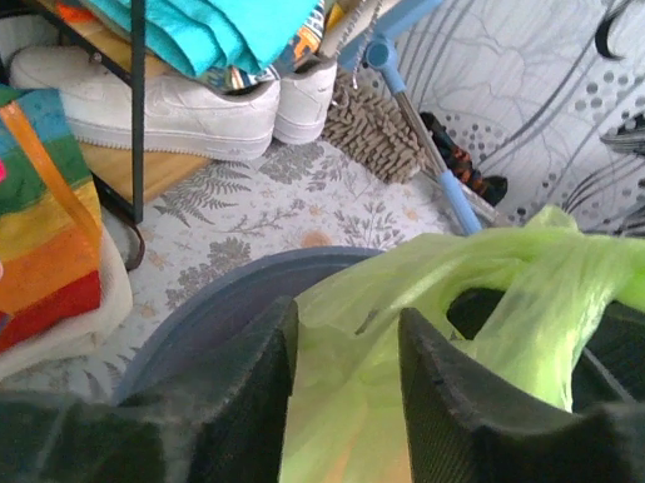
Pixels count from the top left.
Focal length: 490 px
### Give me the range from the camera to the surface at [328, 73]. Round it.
58 cm

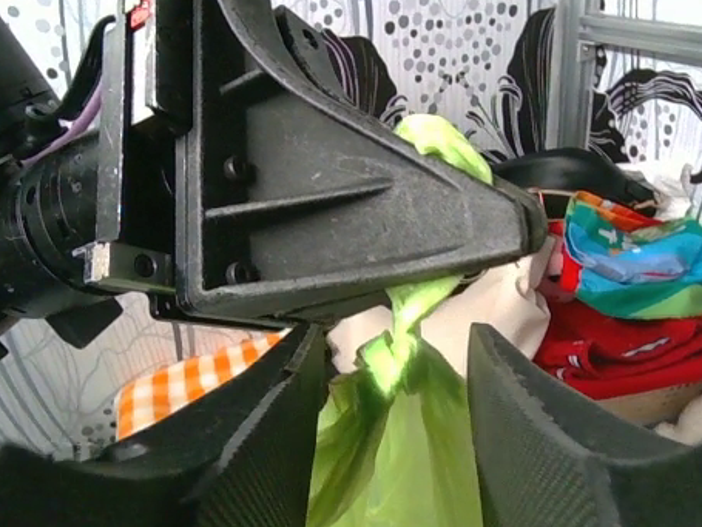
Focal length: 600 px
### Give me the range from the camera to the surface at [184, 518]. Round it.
6 cm

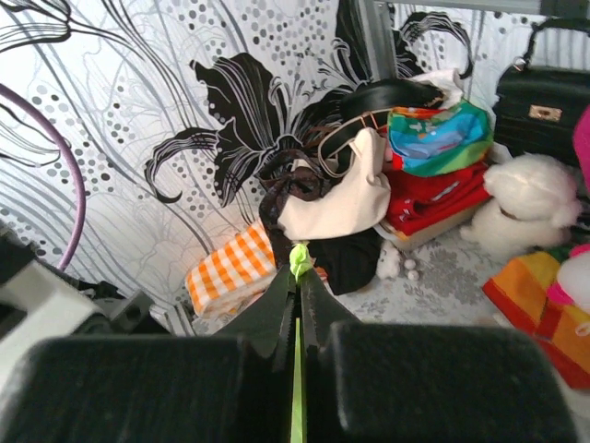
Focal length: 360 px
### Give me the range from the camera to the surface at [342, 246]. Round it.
76 cm

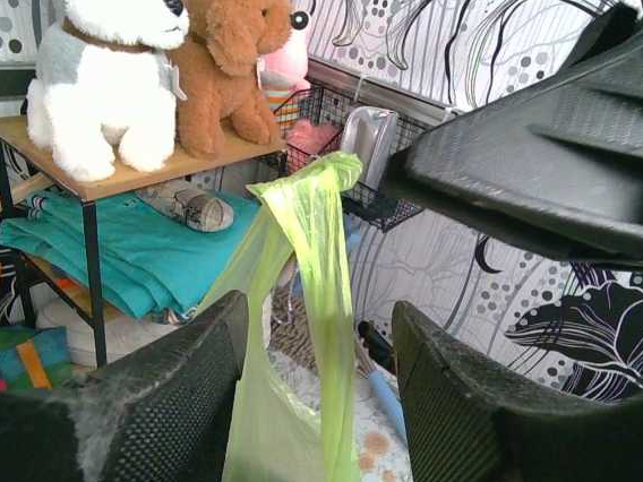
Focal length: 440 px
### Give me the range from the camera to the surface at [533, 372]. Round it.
70 cm

